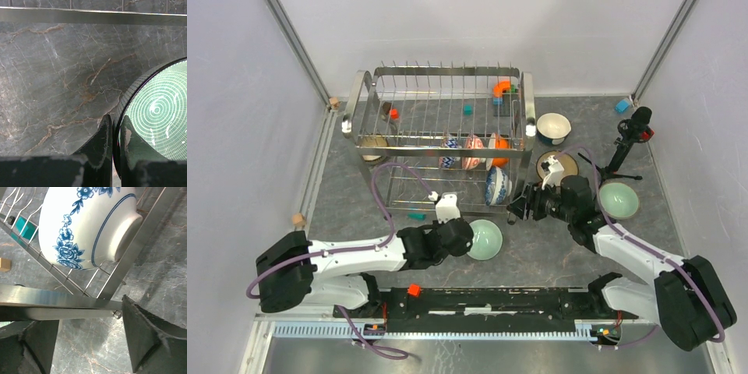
depth check: point [111, 50] vs point [149, 140], which is farther
point [111, 50]
How far back from the lens is point [0, 126] in centimetres? Number only.
18.5
What is the direct line distance between point [149, 140] and point [55, 107] in centimetres? Number only.
9.3
From the camera, how far is point [180, 38] in centimetres? Number only.
21.0
Find the distance between point [55, 107] and the camera. Answer in centimetres. Number only.
19.2
